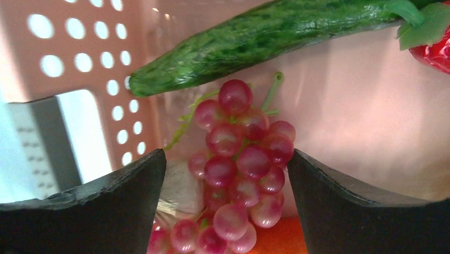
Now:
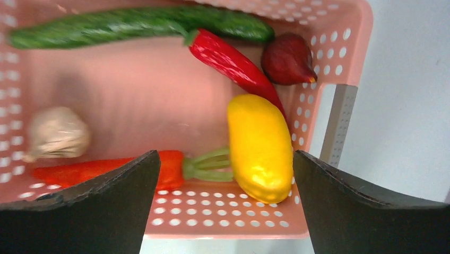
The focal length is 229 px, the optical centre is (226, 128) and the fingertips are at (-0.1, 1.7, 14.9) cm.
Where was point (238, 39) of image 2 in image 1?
out of view
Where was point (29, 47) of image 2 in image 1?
[151, 93]
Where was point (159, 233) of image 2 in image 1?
out of view
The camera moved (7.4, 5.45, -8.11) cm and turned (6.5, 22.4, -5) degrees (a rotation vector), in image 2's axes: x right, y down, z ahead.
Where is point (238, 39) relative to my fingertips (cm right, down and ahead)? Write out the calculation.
Same point in image 1: out of view, so can't triangulate
Depth ≈ 21.9 cm
Right of the camera = (x - centre x) * depth / focal length = (238 - 226) * 21.9 / 229 = 1.1 cm
Down from the camera = (y - centre y) * depth / focal length = (39 - 128) * 21.9 / 229 = -8.5 cm
From the fingertips = (right, down, depth) - fingertips = (1.1, -8.5, 21.9) - (-0.1, 1.7, 14.9) = (1.2, -10.2, 7.0) cm
Between the fingers? no
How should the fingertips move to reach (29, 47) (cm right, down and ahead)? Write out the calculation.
Same point in image 1: (151, 93)
Lens distortion: small
Without the rotation = (151, 93) rotated by (-6.5, -22.4, 5) degrees = (36, 102)
Parallax in y = 102 - 47 = 55 px
Pixels from centre = 102 - 128 = -26 px
Depth = (focal length * move down - pixels from centre * move ahead) / parallax = (229 * 5.45 - (-26) * (-8.11)) / 55 = (1248.05 - 210.86) / 55 = 1037.19 / 55 = 18.9 cm
Right of the camera ≈ -16.5 cm
Down from the camera ≈ -6.7 cm
From the fingertips = (right, down, depth) - fingertips = (-16.5, -6.7, 18.9) - (-0.1, 1.7, 14.9) = (-16.4, -8.4, 4.0) cm
Between the fingers? no
